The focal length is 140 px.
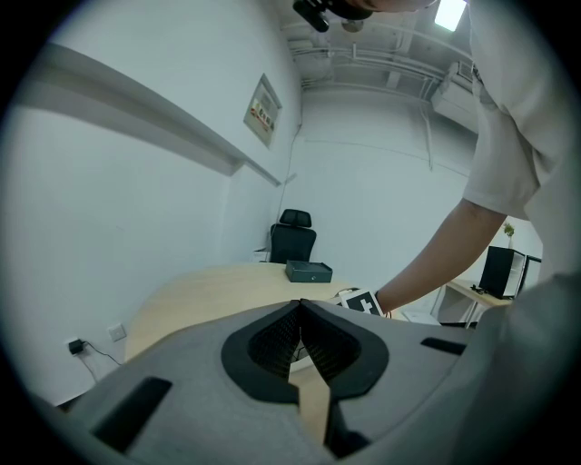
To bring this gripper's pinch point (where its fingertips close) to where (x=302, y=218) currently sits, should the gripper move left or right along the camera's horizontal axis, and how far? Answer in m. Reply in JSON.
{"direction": "right", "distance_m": 0.085}

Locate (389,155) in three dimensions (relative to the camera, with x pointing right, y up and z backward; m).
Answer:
(1.115, 0.910, -1.287)

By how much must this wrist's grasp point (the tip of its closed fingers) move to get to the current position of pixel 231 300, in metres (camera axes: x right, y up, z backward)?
(-0.233, -0.184, -0.328)

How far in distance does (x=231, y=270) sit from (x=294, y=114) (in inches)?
73.56

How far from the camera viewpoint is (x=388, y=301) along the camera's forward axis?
21.6cm

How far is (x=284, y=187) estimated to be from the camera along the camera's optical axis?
1624mm

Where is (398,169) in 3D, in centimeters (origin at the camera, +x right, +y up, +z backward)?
(119.1, 73.9, -127.4)

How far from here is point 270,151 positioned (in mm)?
1156

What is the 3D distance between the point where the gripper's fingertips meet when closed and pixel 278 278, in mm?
627

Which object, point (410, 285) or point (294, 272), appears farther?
point (294, 272)

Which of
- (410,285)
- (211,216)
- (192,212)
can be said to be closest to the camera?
(410,285)

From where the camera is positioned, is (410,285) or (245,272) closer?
(410,285)

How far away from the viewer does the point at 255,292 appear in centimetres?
52.4

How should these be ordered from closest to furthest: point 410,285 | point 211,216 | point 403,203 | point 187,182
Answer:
point 410,285 → point 187,182 → point 211,216 → point 403,203

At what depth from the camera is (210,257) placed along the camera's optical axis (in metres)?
0.957

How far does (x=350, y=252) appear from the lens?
1.463m

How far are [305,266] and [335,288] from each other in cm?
20.3

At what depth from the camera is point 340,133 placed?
142.0 cm

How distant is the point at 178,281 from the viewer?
44.8 cm

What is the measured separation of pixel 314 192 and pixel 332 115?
1.097 m

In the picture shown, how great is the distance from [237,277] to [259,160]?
917mm

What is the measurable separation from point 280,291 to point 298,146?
5.485ft

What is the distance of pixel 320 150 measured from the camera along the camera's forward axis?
58.90 inches

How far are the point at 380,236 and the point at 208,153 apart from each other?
1731mm

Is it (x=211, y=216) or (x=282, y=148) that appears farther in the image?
(x=282, y=148)

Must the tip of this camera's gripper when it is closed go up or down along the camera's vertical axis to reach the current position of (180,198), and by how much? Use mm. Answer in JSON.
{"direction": "up", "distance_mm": 256}

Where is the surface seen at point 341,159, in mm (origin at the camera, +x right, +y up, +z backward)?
(552, 865, -1439)
